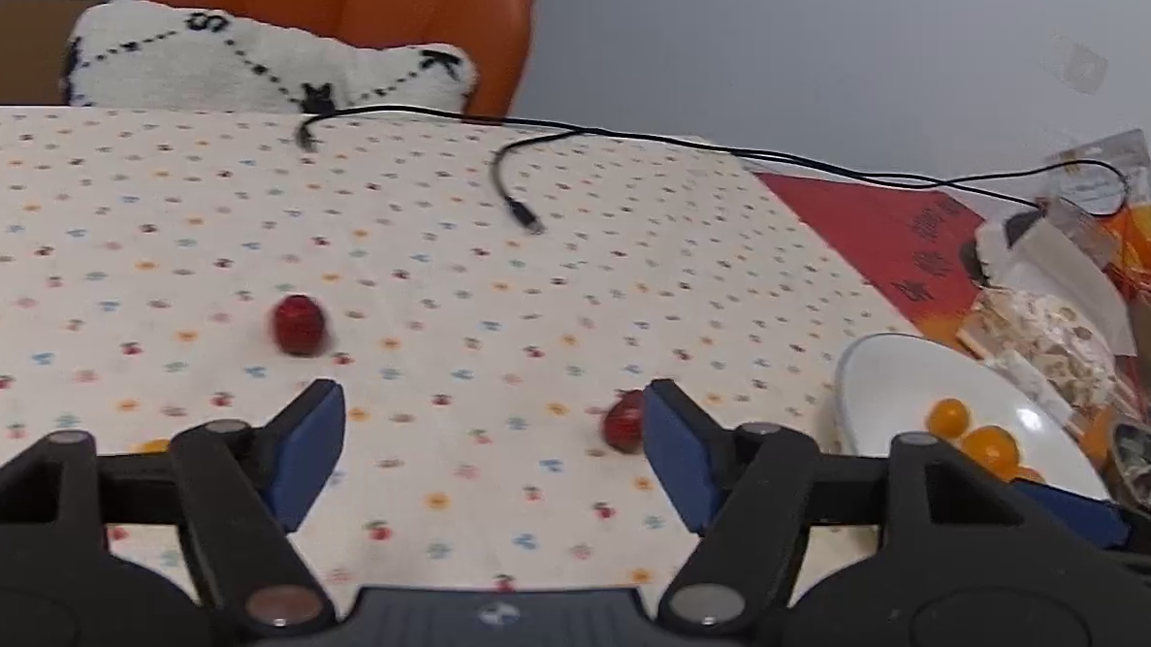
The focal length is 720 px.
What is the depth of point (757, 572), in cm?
6.5
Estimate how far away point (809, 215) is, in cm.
60.8
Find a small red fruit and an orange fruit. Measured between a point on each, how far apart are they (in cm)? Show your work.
Small red fruit: pixel (296, 317), depth ~ 28.5 cm
Orange fruit: pixel (947, 408), depth ~ 34.5 cm
Difference in the image plane ~ 34.6 cm
Depth difference = 34.5 - 28.5 = 6.0 cm
Distance = sqrt(difference in the image plane**2 + depth difference**2) = sqrt(34.6**2 + 6.0**2) = 35.1 cm
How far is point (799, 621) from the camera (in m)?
0.055
